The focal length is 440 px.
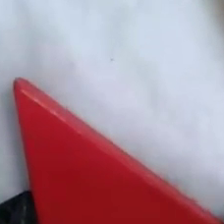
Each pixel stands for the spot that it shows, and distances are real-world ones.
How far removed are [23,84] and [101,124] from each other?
22 mm

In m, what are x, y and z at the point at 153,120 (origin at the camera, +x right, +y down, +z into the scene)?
(0.010, 0.002, 0.110)

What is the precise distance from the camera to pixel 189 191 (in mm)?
116

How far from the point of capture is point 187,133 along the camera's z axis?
0.367 feet

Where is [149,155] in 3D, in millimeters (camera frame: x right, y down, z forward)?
(9, 11, 113)

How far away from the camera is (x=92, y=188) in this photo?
10.8 centimetres

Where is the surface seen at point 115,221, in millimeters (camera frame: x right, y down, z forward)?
(1, 27, 112)

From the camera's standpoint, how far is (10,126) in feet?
0.357

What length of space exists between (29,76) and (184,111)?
3.8 cm

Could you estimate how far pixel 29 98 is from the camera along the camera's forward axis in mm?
102

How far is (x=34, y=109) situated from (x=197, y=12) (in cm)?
4.2

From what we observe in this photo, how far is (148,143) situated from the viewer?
112 mm

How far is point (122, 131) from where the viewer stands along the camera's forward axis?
11.1cm

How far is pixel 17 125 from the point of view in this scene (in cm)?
10.9

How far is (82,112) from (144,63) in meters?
0.018

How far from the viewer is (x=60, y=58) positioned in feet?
0.341

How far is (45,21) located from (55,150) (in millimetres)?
30

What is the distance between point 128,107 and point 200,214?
32 millimetres
